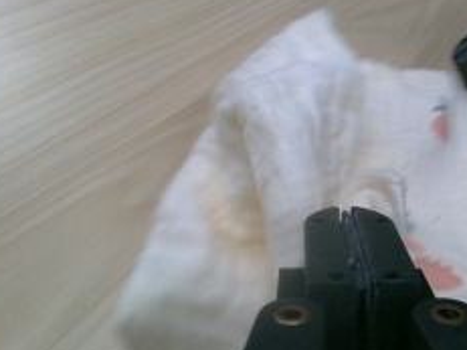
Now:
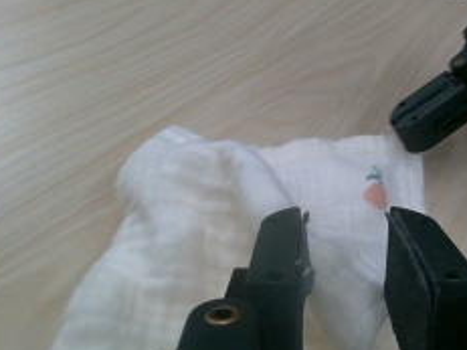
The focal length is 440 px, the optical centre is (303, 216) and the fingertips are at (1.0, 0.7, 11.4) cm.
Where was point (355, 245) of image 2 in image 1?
[422, 174]
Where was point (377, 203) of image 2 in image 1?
[441, 135]
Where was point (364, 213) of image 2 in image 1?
[431, 144]
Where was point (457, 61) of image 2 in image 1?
out of view
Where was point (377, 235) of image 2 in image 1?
[440, 168]
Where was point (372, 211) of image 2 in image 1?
[437, 143]
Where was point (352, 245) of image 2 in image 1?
[420, 174]
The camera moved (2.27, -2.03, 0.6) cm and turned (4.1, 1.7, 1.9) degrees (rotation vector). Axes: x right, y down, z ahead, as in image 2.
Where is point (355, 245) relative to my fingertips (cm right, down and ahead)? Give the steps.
In image 1: (422, 174)
Lens distortion: small
With the camera's turn undone = (422, 174) rotated by (-4.1, -1.7, -1.9) degrees = (407, 202)
Parallax in x = 407 - 355 = 52 px
Pixels from centre = 407 - 303 = 104 px
Depth = (focal length * move right - pixels from centre * move ahead) / parallax = (440 * 2.27 - 104 * 0.6) / 52 = (998.8 - 62.4) / 52 = 936.4 / 52 = 18.0 cm
Right of the camera = (x - centre x) * depth / focal length = (355 - 303) * 18.0 / 440 = 2.1 cm
Down from the camera = (y - centre y) * depth / focal length = (245 - 216) * 18.0 / 440 = 1.2 cm
From the fingertips = (right, down, depth) - fingertips = (2.1, 1.2, 18.0) - (1.0, 0.7, 11.4) = (1.1, 0.5, 6.6) cm
Is that point where the fingertips would close? no
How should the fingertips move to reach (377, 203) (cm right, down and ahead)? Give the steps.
In image 1: (441, 135)
Lens distortion: small
With the camera's turn undone = (441, 135) rotated by (-4.1, -1.7, -1.9) degrees = (423, 164)
Parallax in x = 423 - 377 = 46 px
Pixels from centre = 423 - 303 = 120 px
Depth = (focal length * move right - pixels from centre * move ahead) / parallax = (440 * 2.27 - 120 * 0.6) / 46 = (998.8 - 72) / 46 = 926.8 / 46 = 20.1 cm
Right of the camera = (x - centre x) * depth / focal length = (377 - 303) * 20.1 / 440 = 3.4 cm
Down from the camera = (y - centre y) * depth / focal length = (203 - 216) * 20.1 / 440 = -0.6 cm
From the fingertips = (right, down, depth) - fingertips = (3.4, -0.6, 20.1) - (1.0, 0.7, 11.4) = (2.4, -1.3, 8.7) cm
Is that point where the fingertips would close? no
